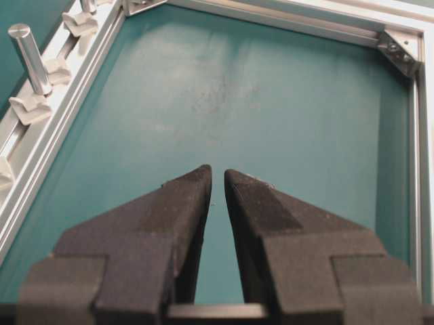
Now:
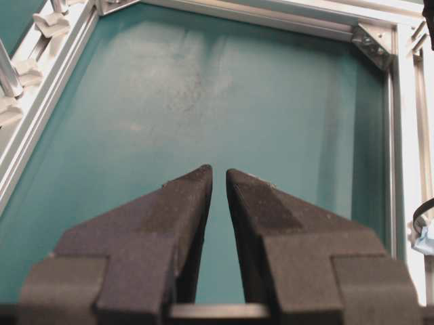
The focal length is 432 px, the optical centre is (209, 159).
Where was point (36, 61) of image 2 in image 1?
[65, 60]
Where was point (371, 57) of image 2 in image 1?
[397, 64]
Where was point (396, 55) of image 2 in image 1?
[422, 63]
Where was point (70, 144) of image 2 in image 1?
[95, 143]
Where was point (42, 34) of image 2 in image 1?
[70, 33]
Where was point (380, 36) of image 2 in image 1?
[406, 42]
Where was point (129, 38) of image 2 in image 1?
[155, 39]
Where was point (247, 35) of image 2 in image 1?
[271, 38]
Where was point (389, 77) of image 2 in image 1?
[415, 84]
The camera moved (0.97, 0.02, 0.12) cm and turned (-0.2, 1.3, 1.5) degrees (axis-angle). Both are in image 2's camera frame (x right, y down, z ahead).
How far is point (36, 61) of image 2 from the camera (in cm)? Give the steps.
Match in image 1: (65, 60)
Lens distortion: small
Corrected for the turn = (65, 60) rotated by (0.2, -1.3, -1.5) degrees = (51, 62)
Parallax in x = 51 − 36 = 15 px
Pixels from centre = 51 − 209 = -158 px
Depth = (focal length × move right − pixels from centre × move ahead) ÷ parallax = (432 × 0.97 − (-158) × 0.12) ÷ 15 = (419.04 − (-18.96)) ÷ 15 = 438 ÷ 15 = 29.2 cm
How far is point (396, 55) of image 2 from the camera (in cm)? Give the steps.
Match in image 1: (422, 63)
Lens distortion: small
Corrected for the turn = (422, 63) rotated by (0.2, -1.3, -1.5) degrees = (408, 57)
Parallax in x = 408 − 396 = 12 px
Pixels from centre = 408 − 209 = 199 px
Depth = (focal length × move right − pixels from centre × move ahead) ÷ parallax = (432 × 0.97 − 199 × 0.12) ÷ 12 = (419.04 − 23.88) ÷ 12 = 395.16 ÷ 12 = 32.9 cm
